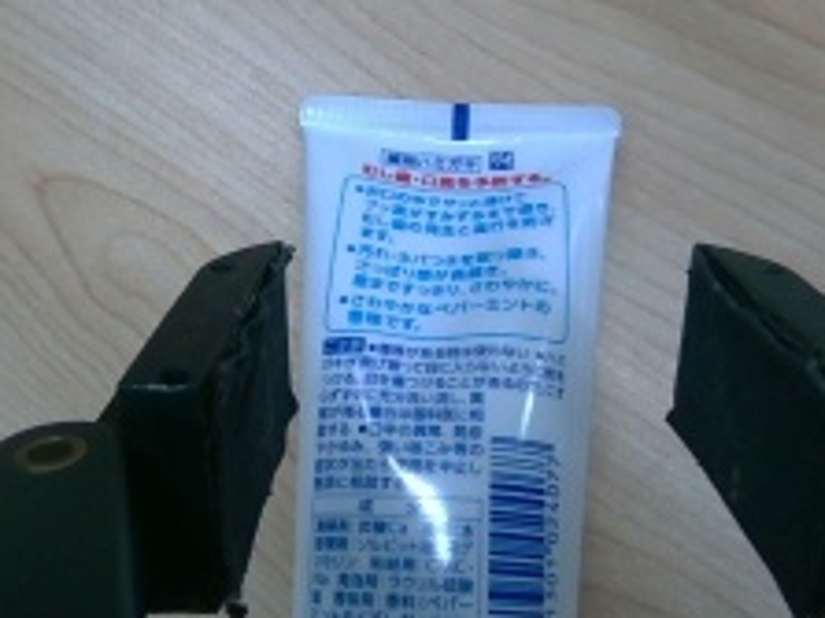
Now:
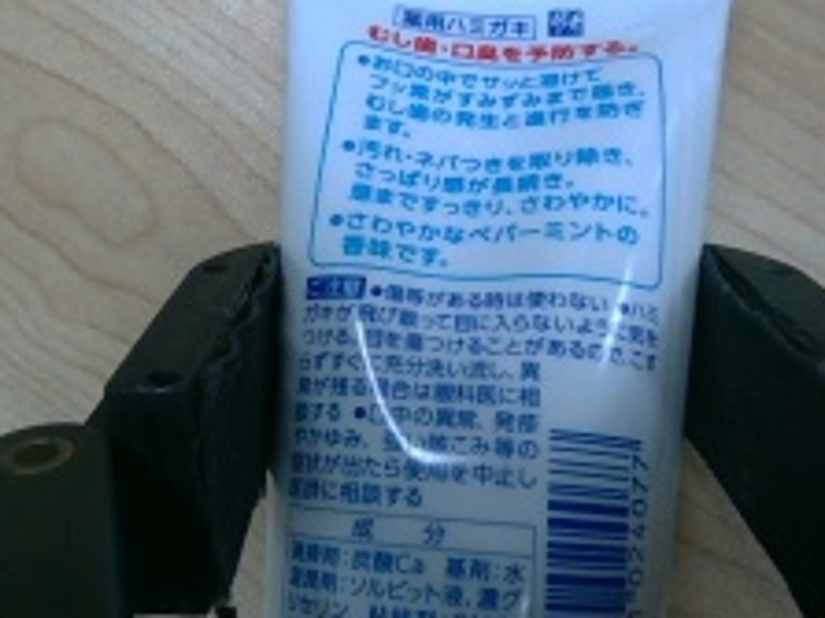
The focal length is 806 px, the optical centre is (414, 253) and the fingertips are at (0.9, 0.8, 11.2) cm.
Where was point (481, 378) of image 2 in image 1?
[444, 404]
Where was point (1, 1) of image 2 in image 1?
[95, 148]
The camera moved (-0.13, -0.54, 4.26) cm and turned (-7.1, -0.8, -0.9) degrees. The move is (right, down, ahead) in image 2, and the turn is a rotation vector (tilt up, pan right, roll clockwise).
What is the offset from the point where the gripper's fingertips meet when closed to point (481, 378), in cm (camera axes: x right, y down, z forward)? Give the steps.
In image 1: (444, 404)
Lens distortion: small
Corrected for the turn = (444, 404) rotated by (7.1, 0.8, 0.9) degrees = (453, 303)
Disparity in y = 303 − 378 = -75 px
Pixels from centre = 303 − 253 = 50 px
Depth = (focal length × move down − pixels from centre × move ahead) ÷ disparity = (806 × (-0.54) − 50 × 4.26) ÷ (-75) = (-435.24 − 213) ÷ (-75) = -648.24 ÷ (-75) = 8.6 cm
Right of the camera = (x − centre x) × depth ÷ focal length = (481 − 414) × 8.6 ÷ 806 = 0.7 cm
Down from the camera = (y − centre y) × depth ÷ focal length = (378 − 253) × 8.6 ÷ 806 = 1.3 cm
From the fingertips = (right, down, depth) − fingertips = (0.7, 1.3, 8.6) − (0.9, 0.8, 11.2) = (-0.2, 0.5, -2.6) cm
Is that point where the fingertips would close? maybe
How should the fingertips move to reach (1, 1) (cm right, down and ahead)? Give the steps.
In image 1: (95, 148)
Lens distortion: small
Corrected for the turn = (95, 148) rotated by (7.1, 0.8, 0.9) degrees = (103, 40)
Disparity in x = 103 − 1 = 102 px
Pixels from centre = 103 − 414 = -311 px
Depth = (focal length × move right − pixels from centre × move ahead) ÷ disparity = (806 × (-0.13) − (-311) × 4.26) ÷ 102 = (-104.78 − (-1324.86)) ÷ 102 = 1220.08 ÷ 102 = 12.0 cm
Right of the camera = (x − centre x) × depth ÷ focal length = (1 − 414) × 12.0 ÷ 806 = -6.1 cm
Down from the camera = (y − centre y) × depth ÷ focal length = (1 − 253) × 12.0 ÷ 806 = -3.8 cm
From the fingertips = (right, down, depth) − fingertips = (-6.1, -3.8, 12.0) − (0.9, 0.8, 11.2) = (-7.0, -4.6, 0.8) cm
Is that point where the fingertips would close? no
